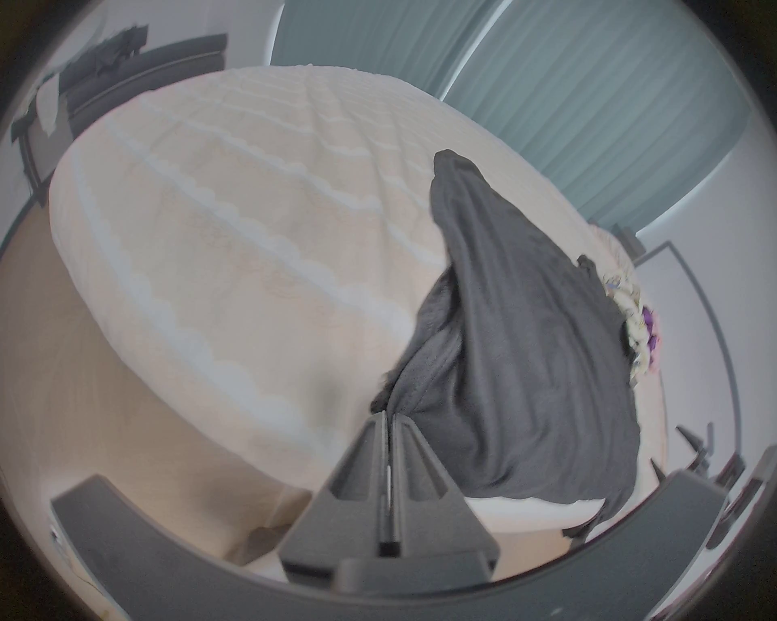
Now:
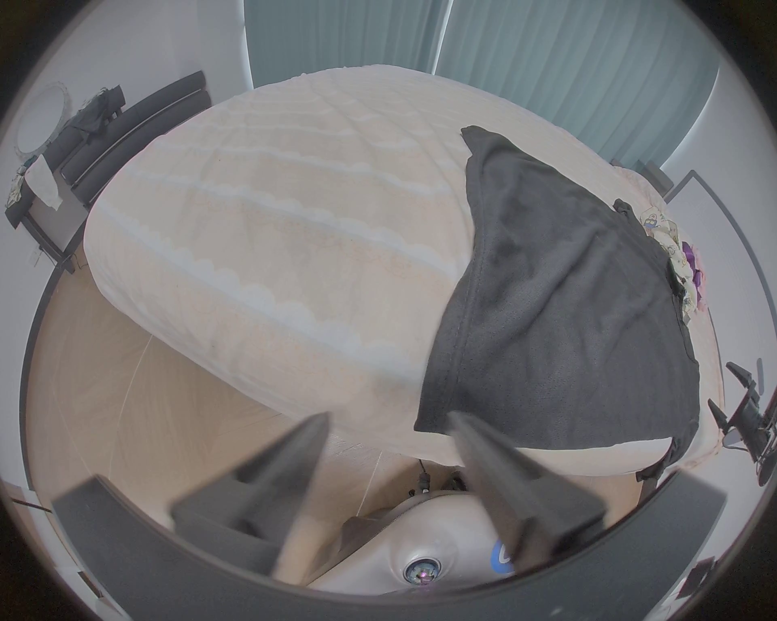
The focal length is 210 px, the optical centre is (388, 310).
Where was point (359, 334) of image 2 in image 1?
[210, 350]
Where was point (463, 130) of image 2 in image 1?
[437, 154]
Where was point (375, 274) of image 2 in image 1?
[250, 286]
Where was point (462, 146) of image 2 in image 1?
[427, 169]
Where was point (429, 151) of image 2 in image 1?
[383, 164]
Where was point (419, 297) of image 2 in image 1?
[288, 322]
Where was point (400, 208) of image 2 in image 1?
[313, 218]
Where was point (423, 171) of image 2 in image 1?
[362, 183]
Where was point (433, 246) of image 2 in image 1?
[330, 266]
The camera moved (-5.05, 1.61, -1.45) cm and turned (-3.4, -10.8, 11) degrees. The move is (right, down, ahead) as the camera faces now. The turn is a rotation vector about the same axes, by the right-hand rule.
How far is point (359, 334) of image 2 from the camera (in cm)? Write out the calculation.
In image 1: (210, 350)
Lens distortion: too large to triangulate
Depth by eye ≈ 11.6 cm
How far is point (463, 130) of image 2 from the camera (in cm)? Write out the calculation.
In image 1: (437, 154)
Lens distortion: too large to triangulate
Depth by eye ≈ 26.7 cm
